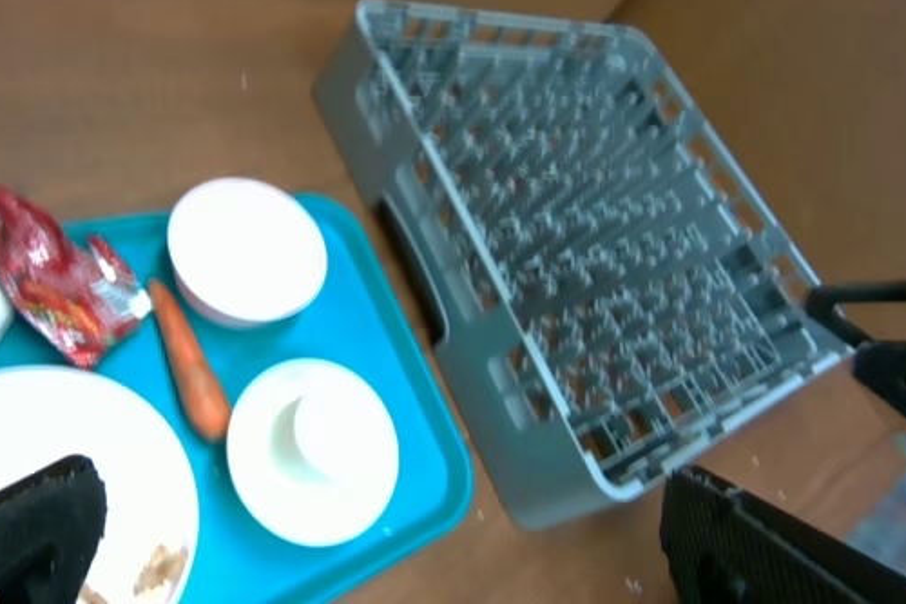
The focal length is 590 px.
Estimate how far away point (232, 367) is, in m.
0.437
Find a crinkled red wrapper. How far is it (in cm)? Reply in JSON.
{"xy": [69, 285], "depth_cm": 39.5}
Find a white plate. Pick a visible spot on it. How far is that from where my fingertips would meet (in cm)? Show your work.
Where the fingertips would meet: pixel (378, 487), depth ≈ 9.5 cm
White plate: pixel (316, 457), depth ≈ 34.4 cm
Ahead = object depth - fingertip depth = 34.4 - 9.5 = 24.9 cm
Right of the fingertips ≈ -3.9 cm
Down from the fingertips ≈ 7.1 cm
Total distance = √(ahead² + right² + down²) = √(24.9² + (-3.9)² + 7.1²) = 26.2 cm
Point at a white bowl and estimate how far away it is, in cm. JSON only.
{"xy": [247, 247], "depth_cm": 46.8}
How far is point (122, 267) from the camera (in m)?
0.427
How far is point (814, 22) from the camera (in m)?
0.788
